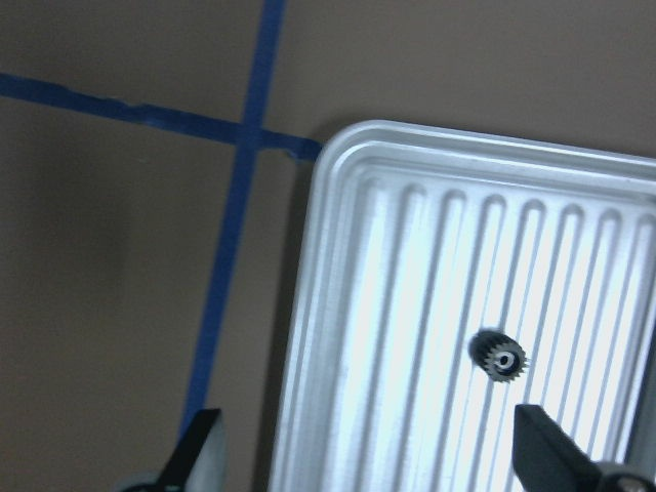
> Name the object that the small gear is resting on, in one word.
Tray
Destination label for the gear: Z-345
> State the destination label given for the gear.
The destination label for the gear is Z-345.
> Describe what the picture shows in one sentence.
A small dark gear-like part sits on a ribbed, light grey tray on a brown surface marked with crossing blue lines, with dark gripper fingers at the bottom edge.
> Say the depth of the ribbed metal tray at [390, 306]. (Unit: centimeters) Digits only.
22.1
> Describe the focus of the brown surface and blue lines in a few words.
Soft and slightly blurry
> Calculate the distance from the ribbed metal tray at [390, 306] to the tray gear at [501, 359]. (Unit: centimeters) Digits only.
6.2
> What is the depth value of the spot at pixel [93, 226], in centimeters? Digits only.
20.6
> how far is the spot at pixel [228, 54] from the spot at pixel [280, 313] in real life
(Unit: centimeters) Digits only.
11.6
